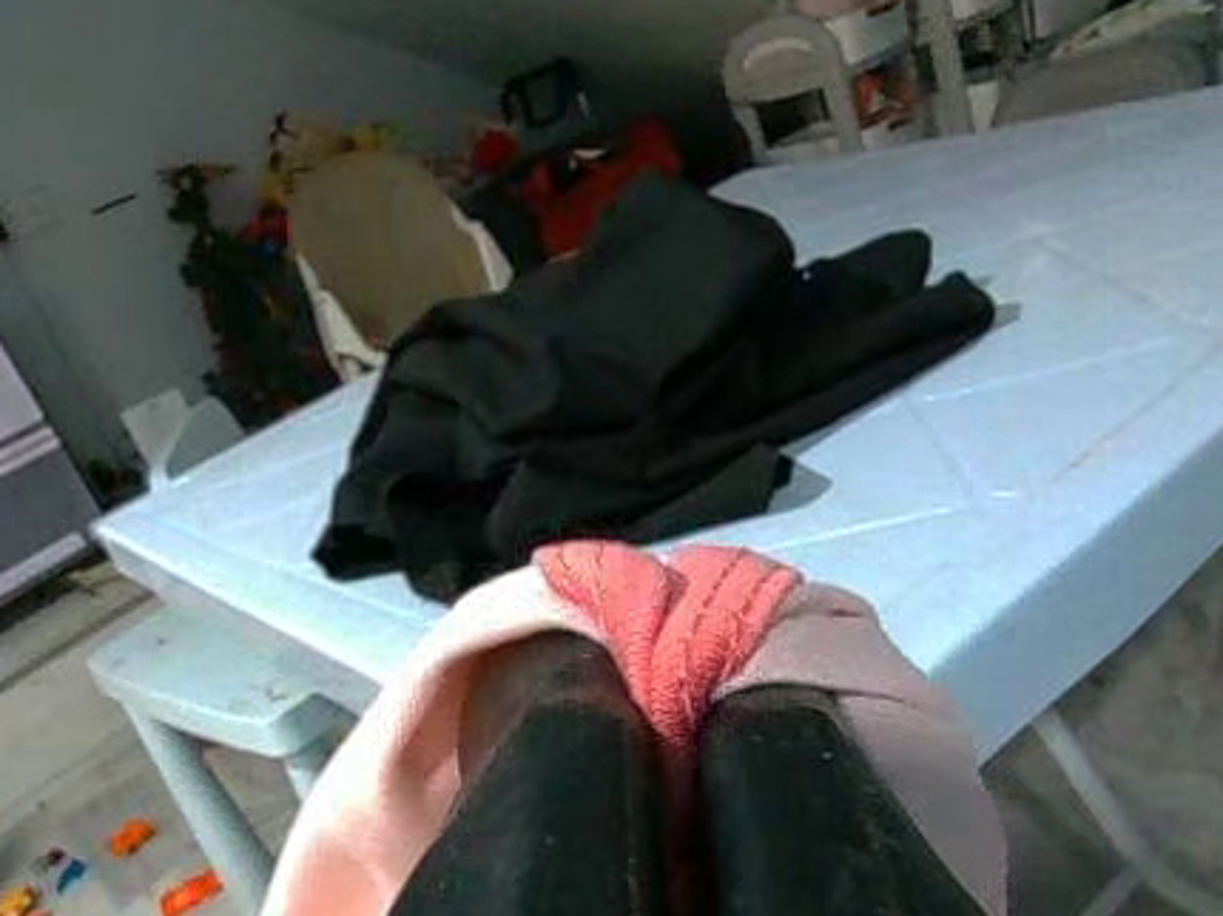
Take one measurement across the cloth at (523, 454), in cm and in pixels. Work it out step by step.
True size: about 29.7 cm
Opposite edges: (332, 573), (847, 254)
Apparent size = sqrt((847 - 332)^2 + (573 - 254)^2) = 606 px
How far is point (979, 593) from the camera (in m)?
0.335
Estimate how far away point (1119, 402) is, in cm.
41.4
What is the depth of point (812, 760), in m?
0.072
